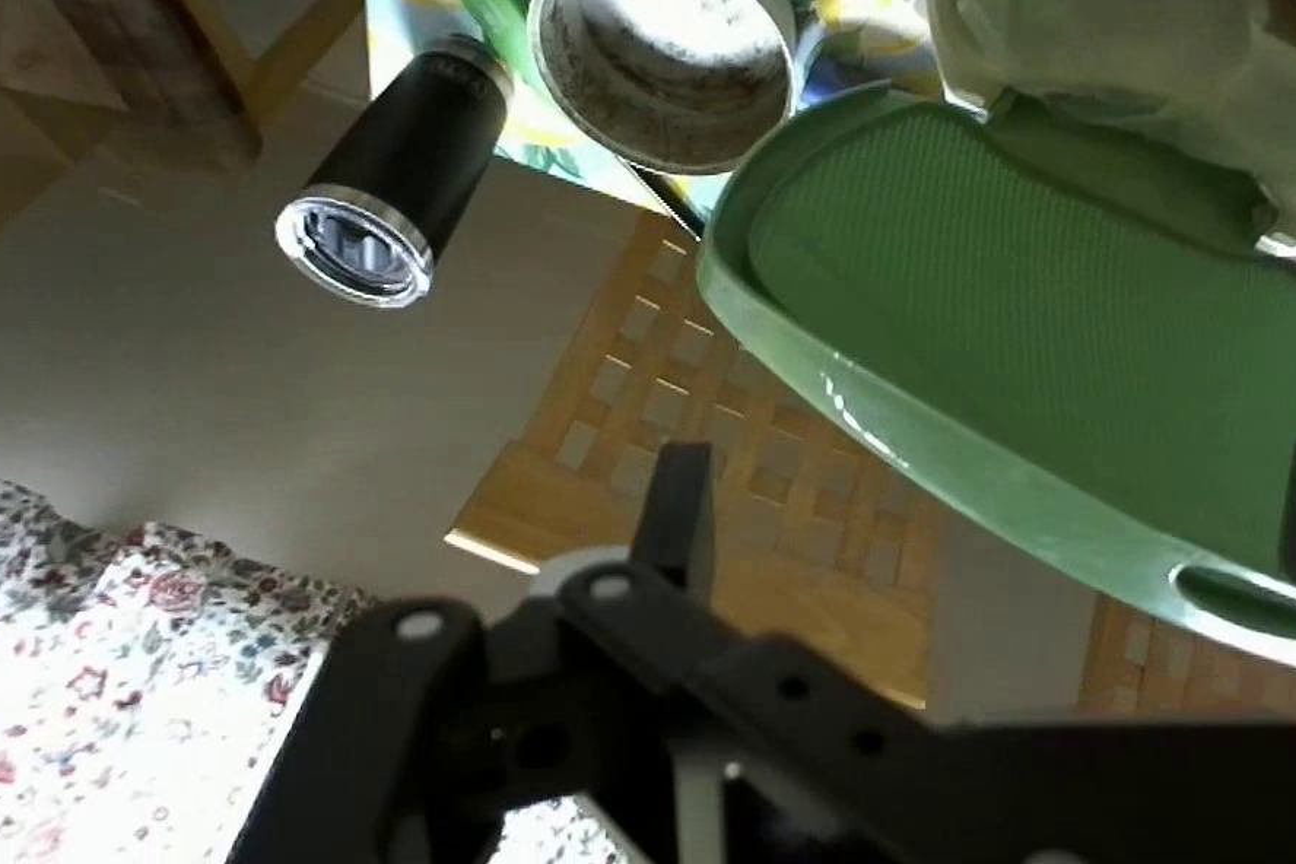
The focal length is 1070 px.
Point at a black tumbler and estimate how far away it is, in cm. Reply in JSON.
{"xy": [367, 224], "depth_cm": 63.4}
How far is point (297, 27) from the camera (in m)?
1.493
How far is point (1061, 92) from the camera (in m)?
0.374
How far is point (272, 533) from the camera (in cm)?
141.4
